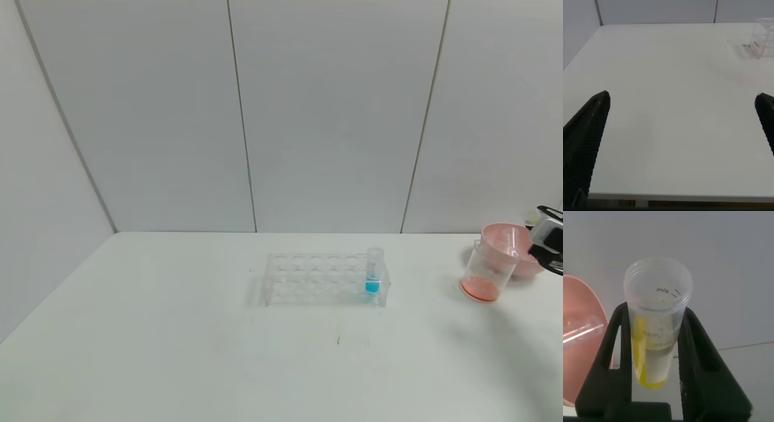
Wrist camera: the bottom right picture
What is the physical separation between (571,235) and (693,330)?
0.264m

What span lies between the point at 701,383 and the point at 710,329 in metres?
0.302

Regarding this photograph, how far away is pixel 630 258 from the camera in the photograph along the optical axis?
0.293 m

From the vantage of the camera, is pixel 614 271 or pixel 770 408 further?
pixel 770 408

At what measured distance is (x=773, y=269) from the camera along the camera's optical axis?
0.309 meters

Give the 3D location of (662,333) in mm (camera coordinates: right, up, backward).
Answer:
(-4, -10, -109)

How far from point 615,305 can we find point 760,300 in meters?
0.243

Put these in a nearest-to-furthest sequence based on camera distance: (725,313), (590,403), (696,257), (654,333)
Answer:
1. (590,403)
2. (654,333)
3. (696,257)
4. (725,313)

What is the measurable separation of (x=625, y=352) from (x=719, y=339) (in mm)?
318

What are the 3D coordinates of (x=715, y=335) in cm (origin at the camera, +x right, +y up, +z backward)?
(8.7, -3.6, -37.7)

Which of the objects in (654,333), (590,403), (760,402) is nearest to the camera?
(590,403)

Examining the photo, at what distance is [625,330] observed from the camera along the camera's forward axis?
0.100 m

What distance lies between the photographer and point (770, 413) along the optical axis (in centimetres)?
51.4

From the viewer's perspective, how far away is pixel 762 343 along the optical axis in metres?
0.390

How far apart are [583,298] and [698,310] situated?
19.5cm

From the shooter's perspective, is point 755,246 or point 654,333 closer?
point 654,333

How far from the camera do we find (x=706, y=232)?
0.277 metres

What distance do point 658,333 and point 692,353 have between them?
26 millimetres

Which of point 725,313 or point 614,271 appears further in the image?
point 725,313

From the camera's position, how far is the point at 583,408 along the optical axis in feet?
0.201

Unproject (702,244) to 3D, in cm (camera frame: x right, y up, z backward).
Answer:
(4.8, 10.3, -28.6)

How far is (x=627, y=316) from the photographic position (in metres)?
0.110

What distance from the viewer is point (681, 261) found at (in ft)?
0.978
